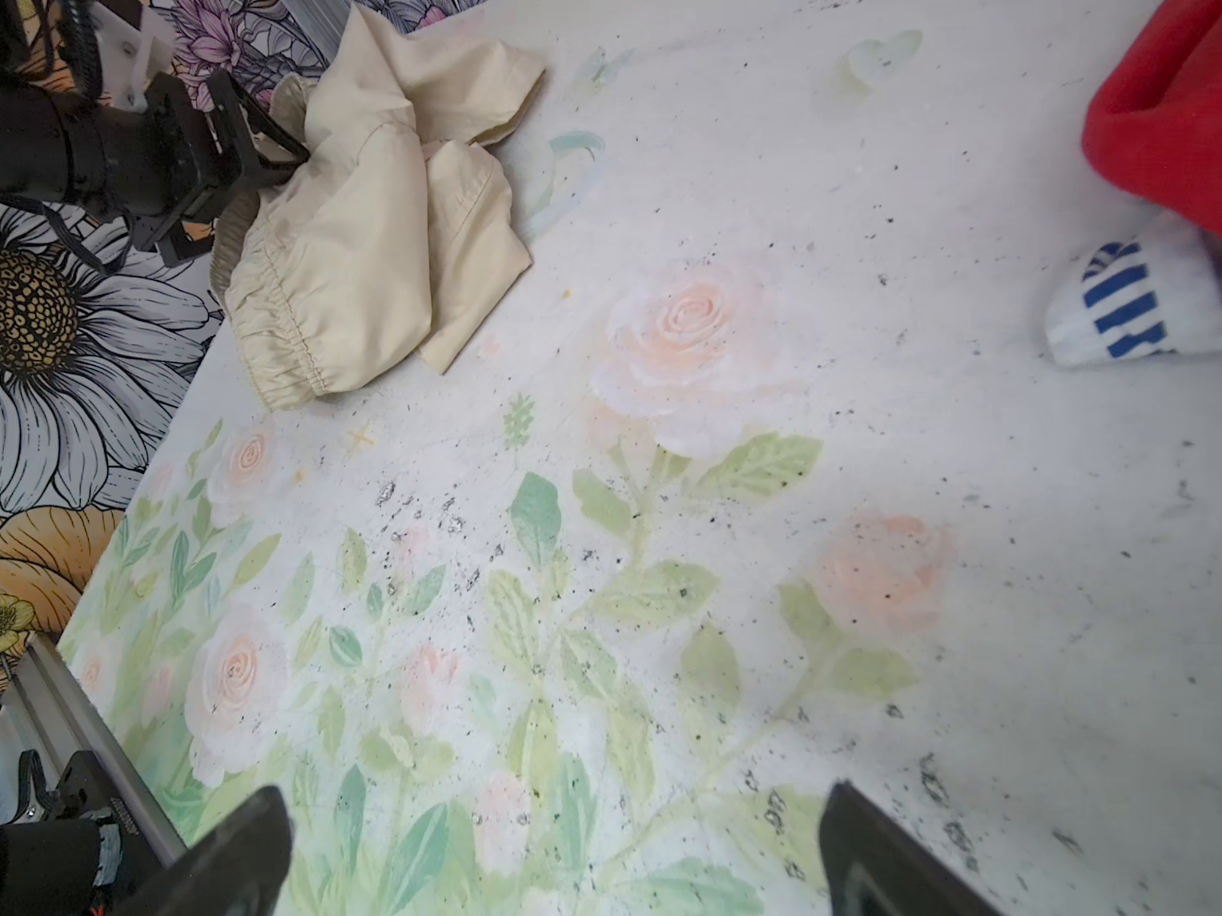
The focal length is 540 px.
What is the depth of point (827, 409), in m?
0.235
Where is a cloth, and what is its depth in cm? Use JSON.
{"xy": [383, 251], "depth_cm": 34.3}
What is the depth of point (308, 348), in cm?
36.0
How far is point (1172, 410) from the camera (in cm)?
17.9
